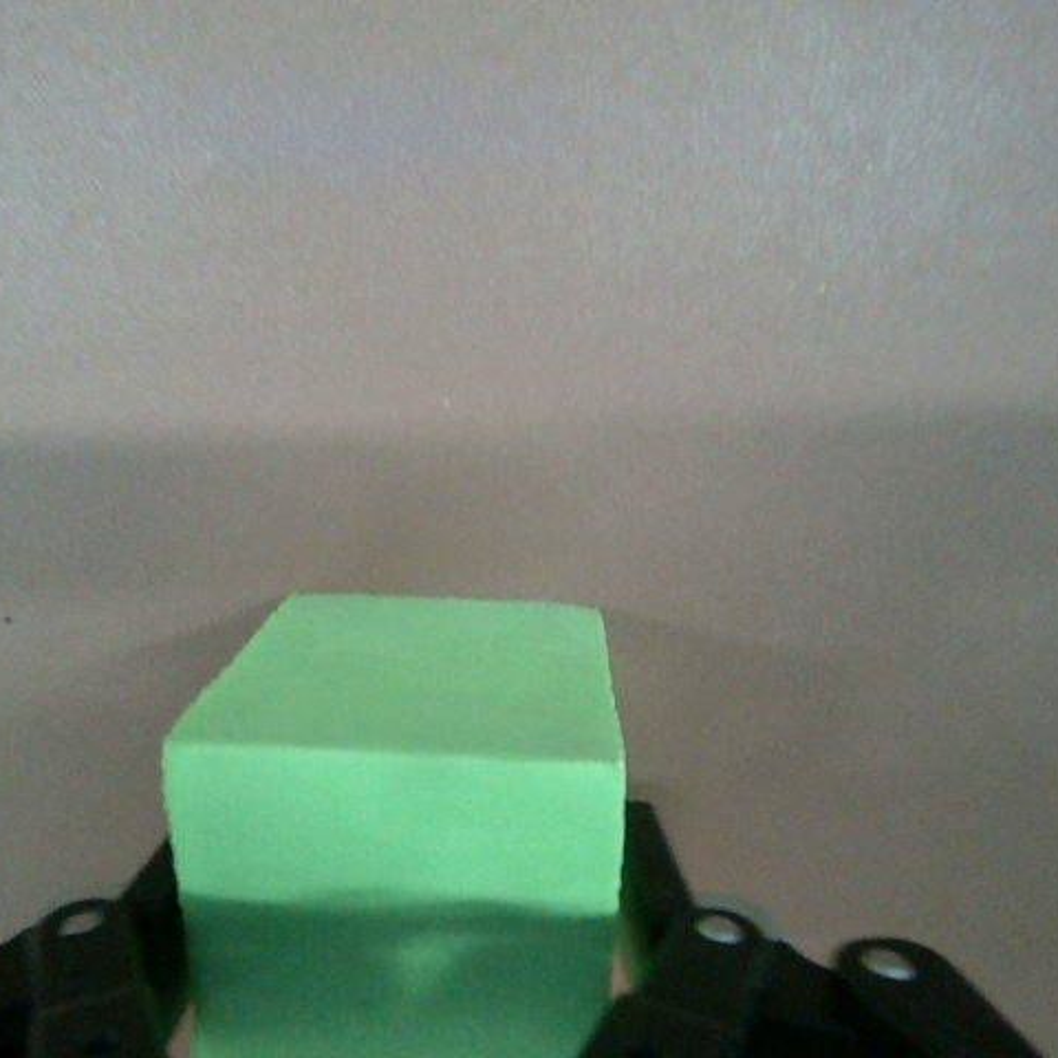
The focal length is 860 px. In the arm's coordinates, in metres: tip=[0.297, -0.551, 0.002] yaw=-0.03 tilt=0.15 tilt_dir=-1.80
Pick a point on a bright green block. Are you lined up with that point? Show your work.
Bright green block: at (397, 772)
Going straight down, the gripper lands at: (424, 861)
Error right in the image ≈ 0.002 m
Error up in the image ≈ 0.045 m
Image right, in the arm's axes = (cos(yaw), sin(yaw)) = (cos(-0.03), sin(-0.03)) = (1.000, -0.030)
Image up, in the arm's axes = (-sin(yaw), cos(yaw)) = (0.030, 1.000)
Move = error right × image right + error up × image up = 0.002 × (1.000, -0.030) + 0.045 × (0.030, 1.000) = (0.003, 0.045) m
Goal = tip + move = (0.297, -0.551) + (0.003, 0.045) = (0.300, -0.506) m
Length of the move = √(0.003² + 0.045²) = 0.045 m
Lined up (within 0.02 m)? 0.045 ≥ 0.02, so no
